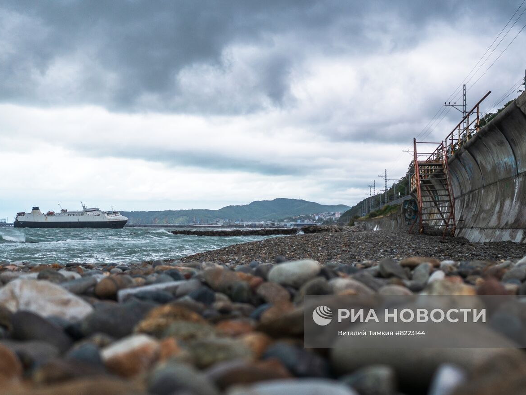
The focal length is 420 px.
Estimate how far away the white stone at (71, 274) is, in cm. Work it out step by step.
Opposite edges: (58, 272), (81, 277)
Actual size ≈ 22.0 cm
Apparent size = √((81 − 58)² + (277 − 272)²) = 24 px
Distance = focal length × actual size ÷ apparent size = 420 × 22.0 ÷ 24 = 385.0 cm
